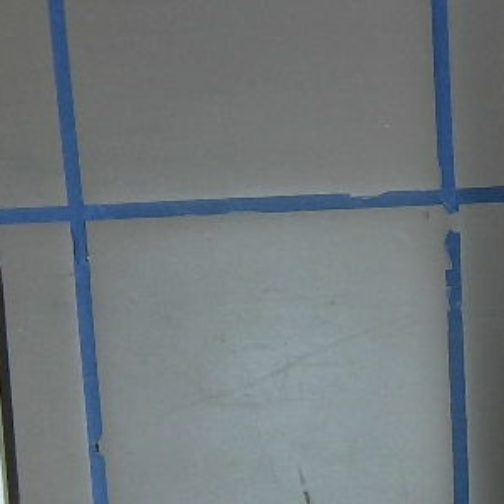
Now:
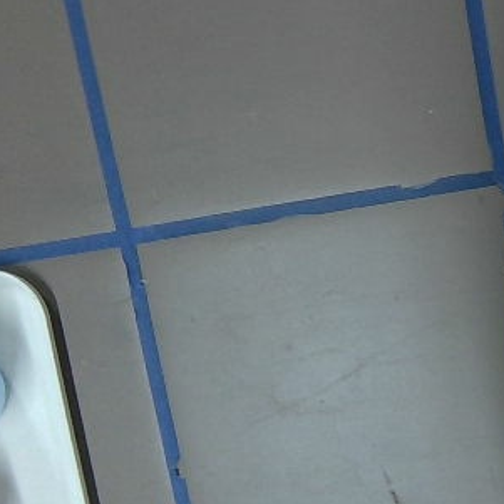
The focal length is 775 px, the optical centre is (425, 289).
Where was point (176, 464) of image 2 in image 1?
[97, 440]
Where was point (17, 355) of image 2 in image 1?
out of view
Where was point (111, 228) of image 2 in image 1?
[63, 202]
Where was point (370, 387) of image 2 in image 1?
[297, 386]
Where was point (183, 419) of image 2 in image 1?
[109, 396]
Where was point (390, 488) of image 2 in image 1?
[305, 488]
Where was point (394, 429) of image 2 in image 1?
[315, 430]
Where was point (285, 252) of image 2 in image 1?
[229, 244]
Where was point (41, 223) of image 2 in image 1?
out of view
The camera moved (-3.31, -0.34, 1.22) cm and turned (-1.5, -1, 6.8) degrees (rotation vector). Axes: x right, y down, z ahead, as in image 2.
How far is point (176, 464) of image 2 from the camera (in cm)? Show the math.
Match in image 1: (97, 440)
Lens distortion: small
With the camera's turn undone = (97, 440) rotated by (1.5, 1, -6.8) degrees = (133, 455)
Disparity in x = 133 - 176 = -43 px
Pixels from centre = 133 - 425 = -292 px
Depth = (focal length * move right - pixels from centre * move ahead) / disparity = (775 * (-3.31) - (-292) * 1.22) / (-43) = (-2565.25 - (-356.24)) / (-43) = -2209.01 / (-43) = 51.4 cm
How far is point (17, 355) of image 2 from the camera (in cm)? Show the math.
Match in image 1: out of view, so can't triangulate
Depth by eye: about 49.9 cm
